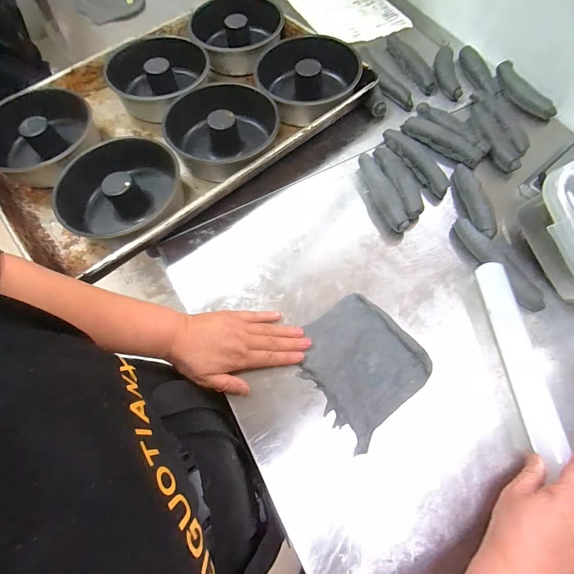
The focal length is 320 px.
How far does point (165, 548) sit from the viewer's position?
171 mm

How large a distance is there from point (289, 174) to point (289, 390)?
335 millimetres

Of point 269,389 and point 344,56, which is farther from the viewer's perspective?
point 344,56

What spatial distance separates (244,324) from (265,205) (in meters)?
0.205

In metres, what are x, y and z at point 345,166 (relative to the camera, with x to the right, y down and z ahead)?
(0.094, -0.195, 0.516)

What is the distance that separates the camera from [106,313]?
326 mm

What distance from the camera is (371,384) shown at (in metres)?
0.384

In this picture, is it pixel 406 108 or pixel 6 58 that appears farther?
pixel 6 58

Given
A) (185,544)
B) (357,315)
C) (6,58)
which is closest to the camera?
(185,544)

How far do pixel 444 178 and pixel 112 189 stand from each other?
485mm

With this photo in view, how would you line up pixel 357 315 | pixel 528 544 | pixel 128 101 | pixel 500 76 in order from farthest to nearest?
pixel 500 76
pixel 128 101
pixel 357 315
pixel 528 544

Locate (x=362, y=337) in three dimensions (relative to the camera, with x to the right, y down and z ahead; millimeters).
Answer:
(96, 64, 407)

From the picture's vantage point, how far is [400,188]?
474 mm

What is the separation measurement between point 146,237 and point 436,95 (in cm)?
56.1

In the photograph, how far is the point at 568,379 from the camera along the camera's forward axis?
0.391 metres

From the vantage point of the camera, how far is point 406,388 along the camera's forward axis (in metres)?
0.381

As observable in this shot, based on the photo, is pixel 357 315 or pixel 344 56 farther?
pixel 344 56

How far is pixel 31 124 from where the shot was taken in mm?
500

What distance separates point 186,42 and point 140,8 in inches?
11.08

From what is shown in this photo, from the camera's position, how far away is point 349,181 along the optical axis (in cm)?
50.5

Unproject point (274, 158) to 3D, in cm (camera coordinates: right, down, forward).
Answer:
(-2.0, -20.3, 50.4)

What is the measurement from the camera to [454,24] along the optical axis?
0.723m

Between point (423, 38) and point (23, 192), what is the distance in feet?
2.633
